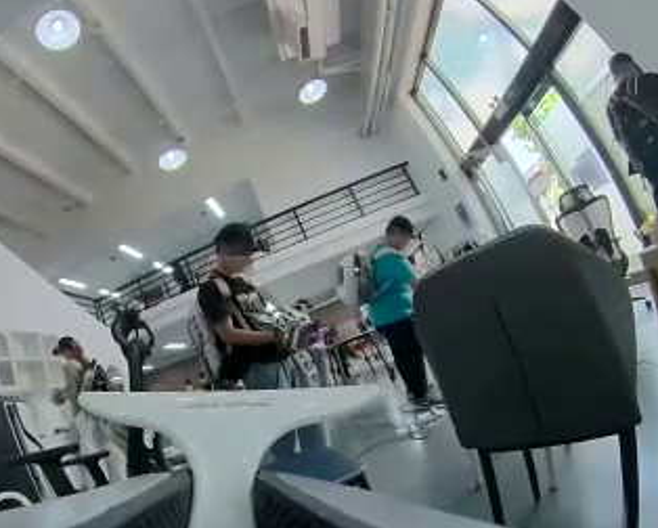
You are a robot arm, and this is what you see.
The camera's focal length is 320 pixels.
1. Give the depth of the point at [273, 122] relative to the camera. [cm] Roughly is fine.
650 centimetres
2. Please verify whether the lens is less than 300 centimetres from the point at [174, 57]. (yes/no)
no
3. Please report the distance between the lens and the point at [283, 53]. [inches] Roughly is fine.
190 inches
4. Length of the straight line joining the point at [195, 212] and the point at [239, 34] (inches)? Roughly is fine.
135 inches
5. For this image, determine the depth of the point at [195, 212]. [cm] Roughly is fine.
616 centimetres
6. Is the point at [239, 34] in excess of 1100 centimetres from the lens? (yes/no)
no
